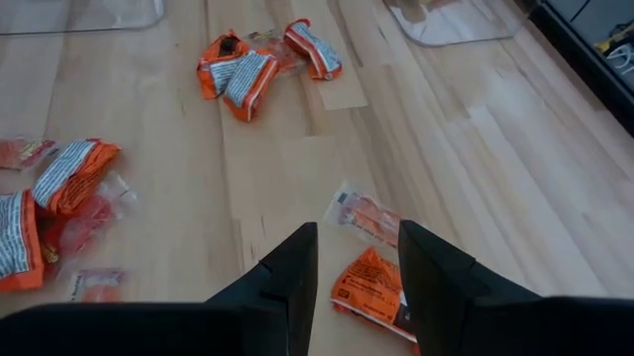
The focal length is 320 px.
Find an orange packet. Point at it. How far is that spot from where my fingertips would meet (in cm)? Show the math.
Where the fingertips would meet: at (351, 234), depth ≈ 10.9 cm
Orange packet: at (367, 295), depth ≈ 19.9 cm
Ahead = object depth - fingertip depth = 19.9 - 10.9 = 9.0 cm
Right of the fingertips ≈ 1.9 cm
Down from the fingertips ≈ 5.3 cm
Straight-line distance = √(ahead² + right² + down²) = √(9.0² + 1.9² + 5.3²) = 10.6 cm
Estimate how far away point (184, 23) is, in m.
0.338
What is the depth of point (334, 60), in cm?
31.3
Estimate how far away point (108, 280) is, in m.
0.201
